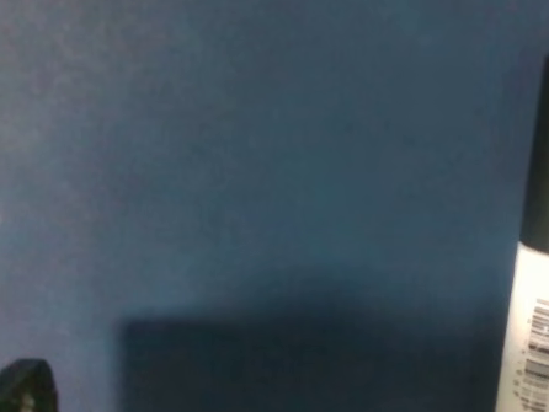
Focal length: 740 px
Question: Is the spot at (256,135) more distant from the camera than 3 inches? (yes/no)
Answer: yes

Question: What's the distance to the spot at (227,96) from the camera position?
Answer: 5.3 inches

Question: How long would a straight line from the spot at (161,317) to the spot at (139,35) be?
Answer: 2.1 inches

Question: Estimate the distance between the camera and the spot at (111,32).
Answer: 5.2 inches

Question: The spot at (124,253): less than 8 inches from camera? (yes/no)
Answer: yes

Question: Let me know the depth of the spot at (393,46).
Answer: 5.1 inches

